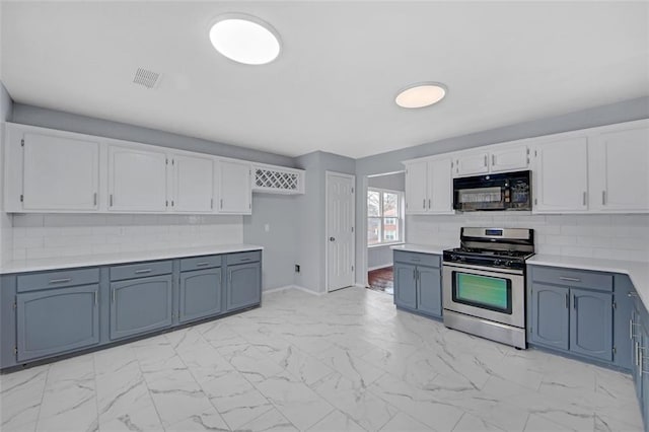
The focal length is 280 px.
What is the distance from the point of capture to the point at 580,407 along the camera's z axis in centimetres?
193

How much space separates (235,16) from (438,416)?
2731 mm

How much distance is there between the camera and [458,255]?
10.6 feet

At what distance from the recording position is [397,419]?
182 centimetres

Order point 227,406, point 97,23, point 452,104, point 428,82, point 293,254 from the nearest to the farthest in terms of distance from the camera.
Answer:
point 97,23 < point 227,406 < point 428,82 < point 452,104 < point 293,254

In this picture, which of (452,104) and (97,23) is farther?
(452,104)

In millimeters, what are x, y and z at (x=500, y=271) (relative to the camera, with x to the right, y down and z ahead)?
(1810, 569, 2918)

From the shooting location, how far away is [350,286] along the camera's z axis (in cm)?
510

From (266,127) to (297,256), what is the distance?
2403 millimetres

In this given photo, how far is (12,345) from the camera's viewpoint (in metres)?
2.31

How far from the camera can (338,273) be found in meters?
4.88

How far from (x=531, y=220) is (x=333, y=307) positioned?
2683 mm

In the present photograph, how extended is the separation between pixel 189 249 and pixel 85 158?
143 centimetres

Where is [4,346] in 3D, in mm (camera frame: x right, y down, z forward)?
(-2578, 1050, 2285)

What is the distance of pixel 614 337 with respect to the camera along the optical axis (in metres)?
2.34

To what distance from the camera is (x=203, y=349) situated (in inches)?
109

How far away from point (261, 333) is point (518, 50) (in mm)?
3365

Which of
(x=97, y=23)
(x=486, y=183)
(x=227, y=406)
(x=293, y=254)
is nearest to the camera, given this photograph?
(x=97, y=23)

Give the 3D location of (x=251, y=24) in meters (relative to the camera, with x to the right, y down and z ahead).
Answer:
(-0.42, -1.11, 1.65)

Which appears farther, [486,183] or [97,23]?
[486,183]

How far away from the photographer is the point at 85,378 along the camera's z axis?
2.26 m

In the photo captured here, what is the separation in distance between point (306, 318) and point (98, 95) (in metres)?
3.17

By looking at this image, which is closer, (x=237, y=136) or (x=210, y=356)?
(x=210, y=356)
